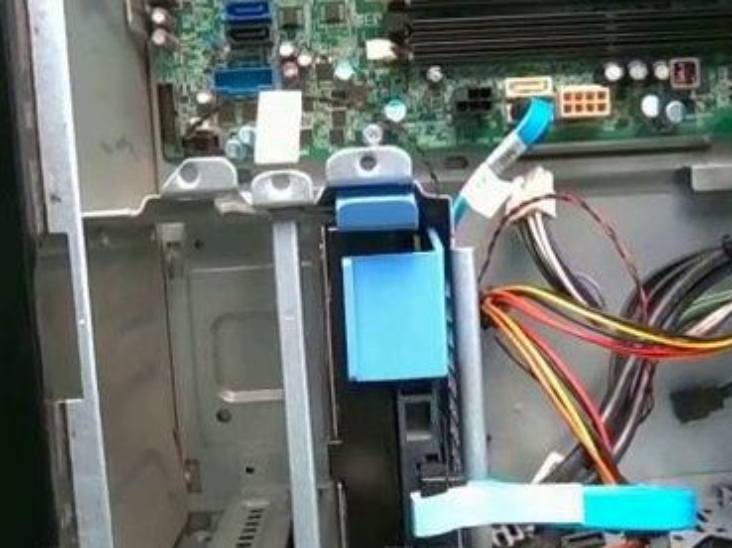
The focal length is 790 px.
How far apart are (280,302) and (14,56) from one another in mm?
68

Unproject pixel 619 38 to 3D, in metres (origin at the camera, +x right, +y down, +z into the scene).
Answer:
(0.095, -0.088, 0.289)

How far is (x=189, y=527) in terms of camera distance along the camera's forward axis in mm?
313

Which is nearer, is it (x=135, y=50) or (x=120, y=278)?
(x=120, y=278)

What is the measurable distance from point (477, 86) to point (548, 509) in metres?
0.18

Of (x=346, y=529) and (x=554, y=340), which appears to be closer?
(x=346, y=529)

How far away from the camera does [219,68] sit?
11.53 inches

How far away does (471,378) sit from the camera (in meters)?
0.17

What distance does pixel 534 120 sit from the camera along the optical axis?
0.25 m

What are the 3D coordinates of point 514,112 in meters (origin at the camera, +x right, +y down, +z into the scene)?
(0.055, -0.060, 0.289)

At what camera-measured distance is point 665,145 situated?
0.31 meters

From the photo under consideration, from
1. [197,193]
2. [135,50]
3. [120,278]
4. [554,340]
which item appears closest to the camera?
[197,193]

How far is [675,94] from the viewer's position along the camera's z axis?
297mm

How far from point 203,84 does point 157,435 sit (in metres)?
0.13

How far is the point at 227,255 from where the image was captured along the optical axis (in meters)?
0.32

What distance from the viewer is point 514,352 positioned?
31.6 centimetres

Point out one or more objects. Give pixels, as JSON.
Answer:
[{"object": "flat blue cable", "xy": [556, 505]}]

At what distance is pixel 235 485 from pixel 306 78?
164 millimetres
